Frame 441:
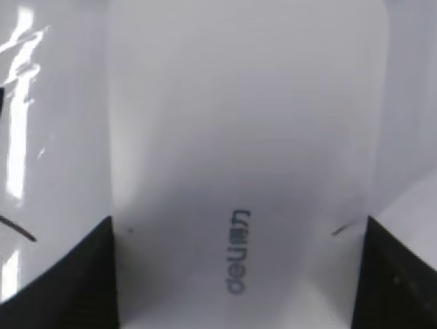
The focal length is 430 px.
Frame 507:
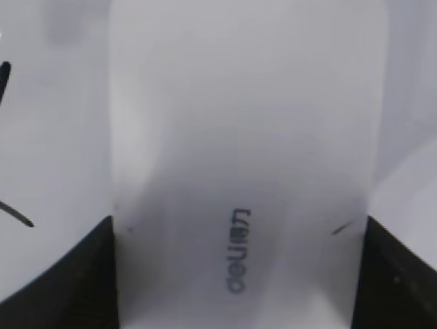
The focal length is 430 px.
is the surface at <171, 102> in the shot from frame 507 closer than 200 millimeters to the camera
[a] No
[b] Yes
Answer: [b] Yes
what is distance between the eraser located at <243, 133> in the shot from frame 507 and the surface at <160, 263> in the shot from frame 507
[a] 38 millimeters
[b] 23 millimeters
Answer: [a] 38 millimeters
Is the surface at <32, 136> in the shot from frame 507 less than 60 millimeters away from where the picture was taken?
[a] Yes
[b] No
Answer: [b] No
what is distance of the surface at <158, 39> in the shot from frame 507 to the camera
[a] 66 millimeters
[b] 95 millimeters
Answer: [b] 95 millimeters
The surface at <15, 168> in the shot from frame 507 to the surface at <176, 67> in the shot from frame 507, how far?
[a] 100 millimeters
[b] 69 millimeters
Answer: [b] 69 millimeters
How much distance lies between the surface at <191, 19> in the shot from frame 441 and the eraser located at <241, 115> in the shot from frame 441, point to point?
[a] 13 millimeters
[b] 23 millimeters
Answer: [b] 23 millimeters
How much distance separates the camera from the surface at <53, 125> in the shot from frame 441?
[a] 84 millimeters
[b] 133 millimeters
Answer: [b] 133 millimeters
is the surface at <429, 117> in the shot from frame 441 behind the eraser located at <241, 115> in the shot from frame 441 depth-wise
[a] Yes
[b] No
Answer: [a] Yes
